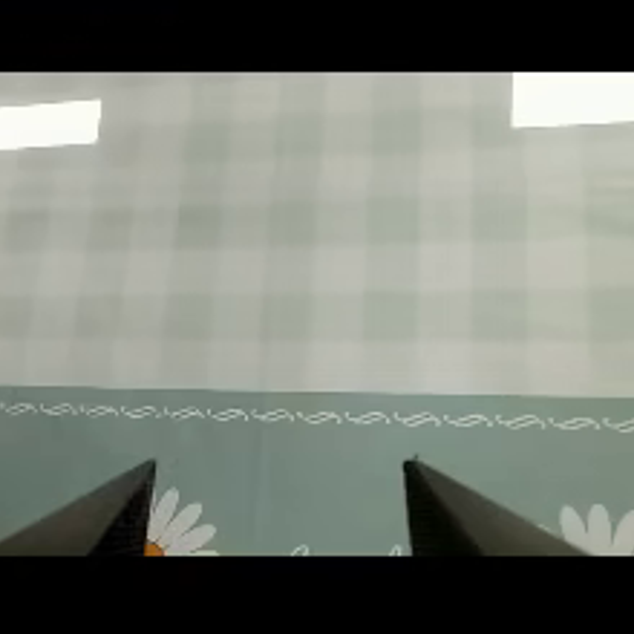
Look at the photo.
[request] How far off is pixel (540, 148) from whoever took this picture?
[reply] 52.7 centimetres.
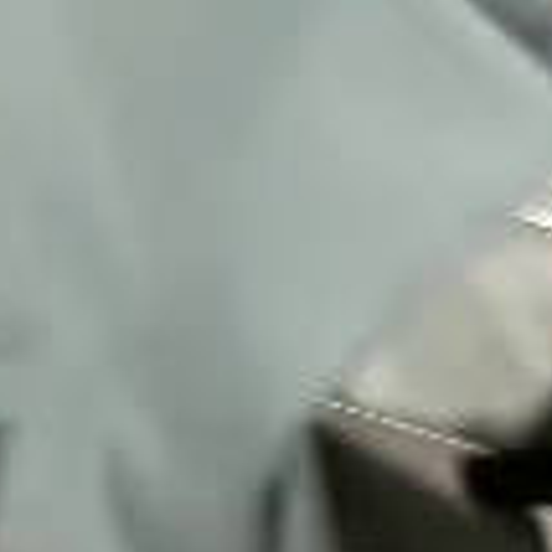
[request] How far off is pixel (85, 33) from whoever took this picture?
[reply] 39.9 centimetres.
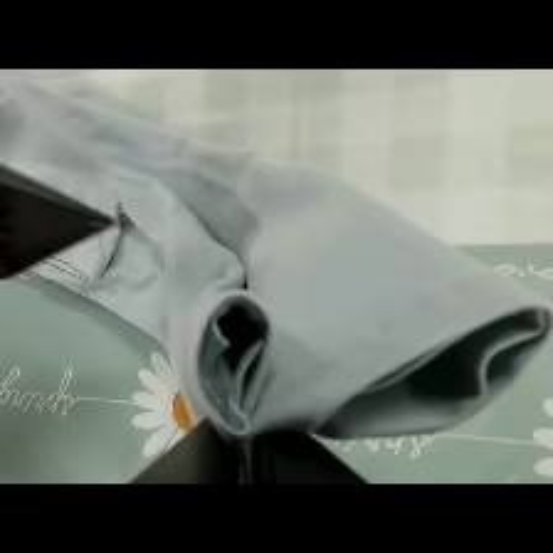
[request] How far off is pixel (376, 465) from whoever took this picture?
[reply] 41.0 centimetres.
